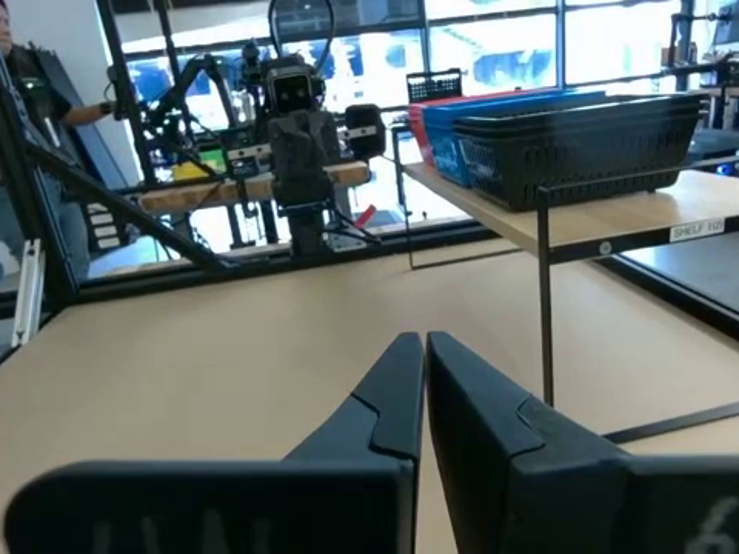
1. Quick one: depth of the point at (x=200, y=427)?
Around 0.408 metres
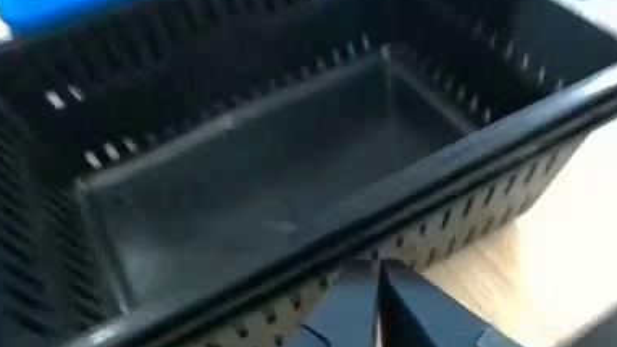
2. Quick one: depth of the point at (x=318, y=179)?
Around 0.365 metres
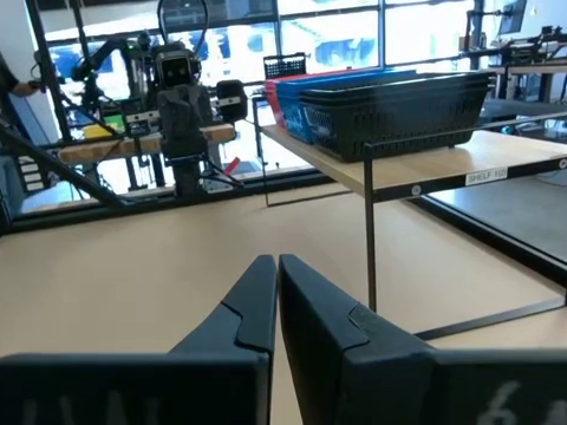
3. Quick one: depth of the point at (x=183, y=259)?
Around 0.524 metres
